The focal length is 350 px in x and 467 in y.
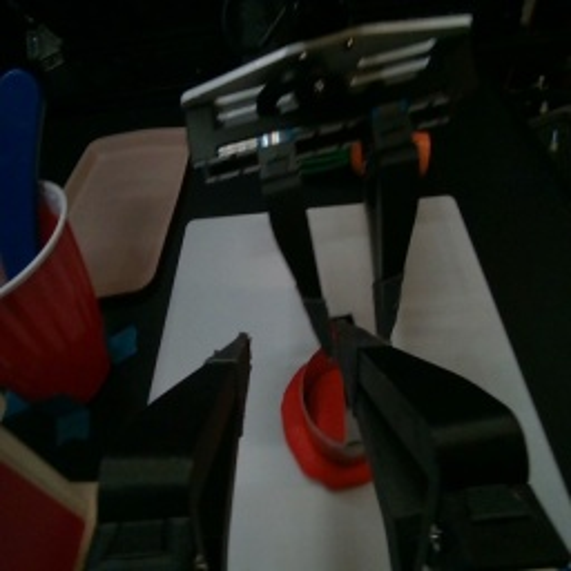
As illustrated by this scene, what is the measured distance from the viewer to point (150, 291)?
0.337 metres

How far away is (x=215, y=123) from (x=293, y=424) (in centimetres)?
15.3

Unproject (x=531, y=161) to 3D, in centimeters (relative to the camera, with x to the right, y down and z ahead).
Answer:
(27.9, -10.6, 39.0)

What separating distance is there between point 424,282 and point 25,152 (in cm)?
32.2

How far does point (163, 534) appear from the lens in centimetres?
6.8

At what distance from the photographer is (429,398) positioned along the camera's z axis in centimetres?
8.3

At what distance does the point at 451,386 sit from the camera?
87 mm

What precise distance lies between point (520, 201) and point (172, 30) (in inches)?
23.34

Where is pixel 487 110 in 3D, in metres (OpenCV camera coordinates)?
(0.263, -0.172, 0.450)

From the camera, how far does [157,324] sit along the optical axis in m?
0.315

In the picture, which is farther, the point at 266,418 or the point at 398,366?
the point at 266,418

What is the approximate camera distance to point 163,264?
1.162ft

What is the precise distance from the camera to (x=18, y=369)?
0.233 m

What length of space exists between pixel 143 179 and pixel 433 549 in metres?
0.431

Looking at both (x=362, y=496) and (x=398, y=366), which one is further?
(x=362, y=496)

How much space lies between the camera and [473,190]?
0.372 m

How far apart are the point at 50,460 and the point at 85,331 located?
0.077m

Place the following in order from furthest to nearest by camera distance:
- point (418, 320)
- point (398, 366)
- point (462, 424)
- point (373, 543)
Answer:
1. point (418, 320)
2. point (373, 543)
3. point (398, 366)
4. point (462, 424)

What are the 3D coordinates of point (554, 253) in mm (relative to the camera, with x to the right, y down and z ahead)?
(250, -23, 320)

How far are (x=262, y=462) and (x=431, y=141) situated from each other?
0.346m

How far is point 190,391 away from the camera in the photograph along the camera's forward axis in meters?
0.097

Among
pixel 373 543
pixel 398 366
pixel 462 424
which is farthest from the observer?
pixel 373 543
